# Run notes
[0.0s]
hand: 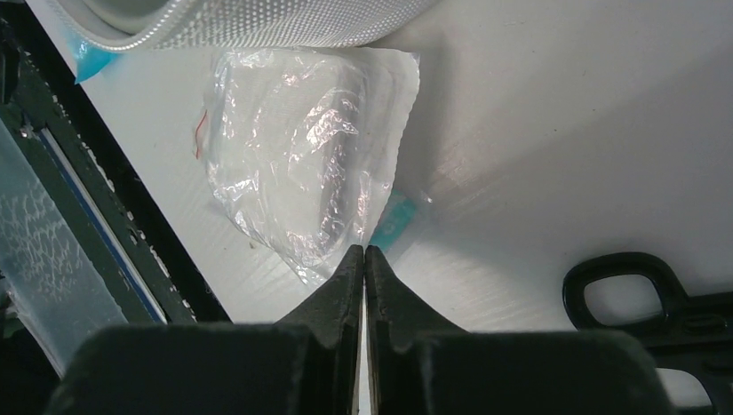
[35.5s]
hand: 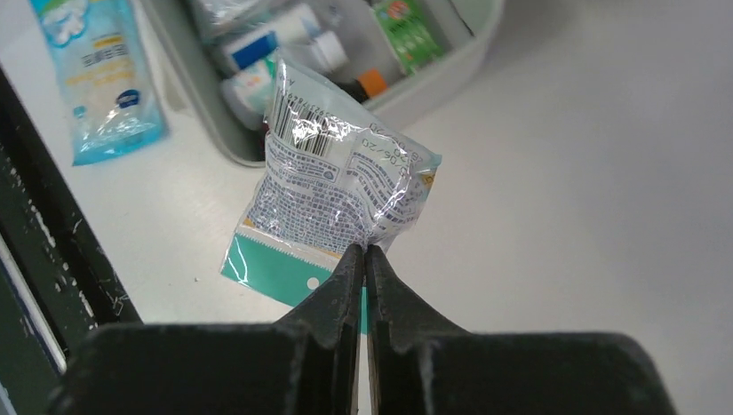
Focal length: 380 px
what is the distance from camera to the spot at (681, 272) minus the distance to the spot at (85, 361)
266 millimetres
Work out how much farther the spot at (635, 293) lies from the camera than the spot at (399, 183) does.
179 millimetres
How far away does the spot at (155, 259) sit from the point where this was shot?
362 millimetres
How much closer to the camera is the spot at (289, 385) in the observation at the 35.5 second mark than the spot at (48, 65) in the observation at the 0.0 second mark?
270 millimetres
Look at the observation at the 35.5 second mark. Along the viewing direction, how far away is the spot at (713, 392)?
294 millimetres
